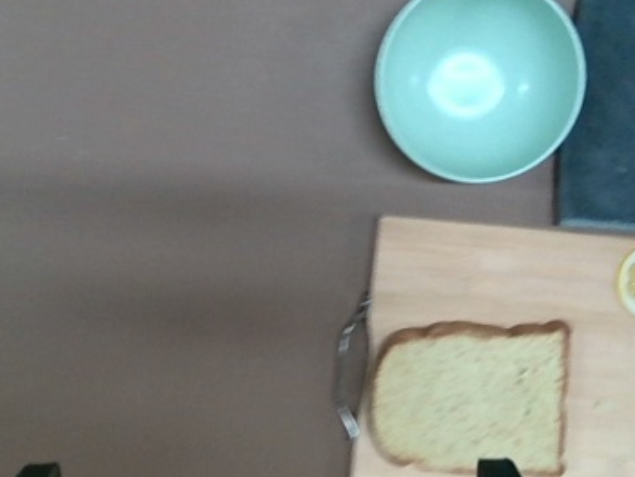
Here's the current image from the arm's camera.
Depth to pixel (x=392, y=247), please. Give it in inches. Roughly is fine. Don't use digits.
twenty inches
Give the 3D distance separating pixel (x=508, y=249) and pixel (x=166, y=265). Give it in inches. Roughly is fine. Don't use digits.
ten inches
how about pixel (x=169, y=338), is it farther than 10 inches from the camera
yes
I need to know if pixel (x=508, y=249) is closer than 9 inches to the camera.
no
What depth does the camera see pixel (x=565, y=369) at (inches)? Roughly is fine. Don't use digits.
twenty-one inches
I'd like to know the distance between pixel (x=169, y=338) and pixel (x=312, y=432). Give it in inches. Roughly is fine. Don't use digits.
five inches
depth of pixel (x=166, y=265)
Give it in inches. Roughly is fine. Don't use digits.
twenty-one inches
